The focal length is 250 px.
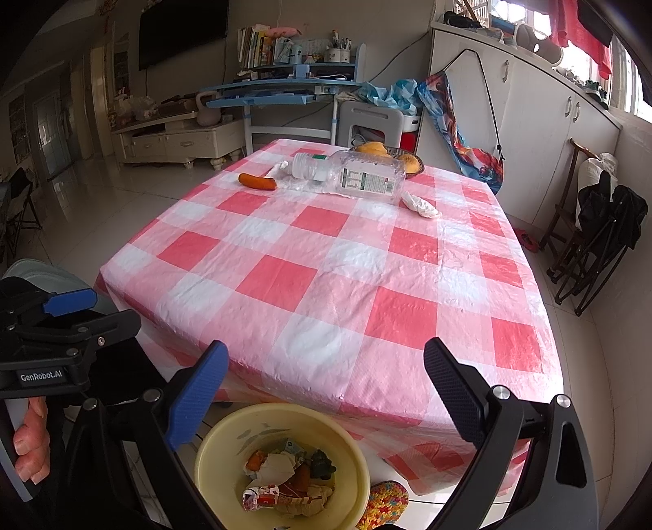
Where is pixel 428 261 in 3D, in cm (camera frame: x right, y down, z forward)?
(10.4, -1.2, 24.1)

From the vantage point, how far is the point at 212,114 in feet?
3.94

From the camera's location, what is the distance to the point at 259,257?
0.23 meters

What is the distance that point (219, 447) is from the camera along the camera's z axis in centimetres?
25.4

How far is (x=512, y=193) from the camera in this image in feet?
3.28

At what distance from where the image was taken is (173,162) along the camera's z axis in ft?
5.12

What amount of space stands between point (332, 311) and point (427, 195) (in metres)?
0.27

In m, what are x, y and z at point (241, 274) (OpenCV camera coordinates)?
(-0.075, 0.000, 0.214)

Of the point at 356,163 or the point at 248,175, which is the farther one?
the point at 248,175

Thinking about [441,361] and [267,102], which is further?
[267,102]

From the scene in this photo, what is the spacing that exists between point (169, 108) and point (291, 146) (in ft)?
5.57

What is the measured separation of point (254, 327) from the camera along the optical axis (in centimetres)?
17.4

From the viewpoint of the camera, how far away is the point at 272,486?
1.016 feet

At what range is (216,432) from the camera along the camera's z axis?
0.795 feet

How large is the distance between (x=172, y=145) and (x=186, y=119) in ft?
0.81

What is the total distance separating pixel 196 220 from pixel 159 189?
1436mm

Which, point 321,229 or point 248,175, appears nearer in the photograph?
point 321,229

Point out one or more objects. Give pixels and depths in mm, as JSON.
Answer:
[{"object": "round pale-yellow plastic basin", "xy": [220, 440], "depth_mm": 254}]
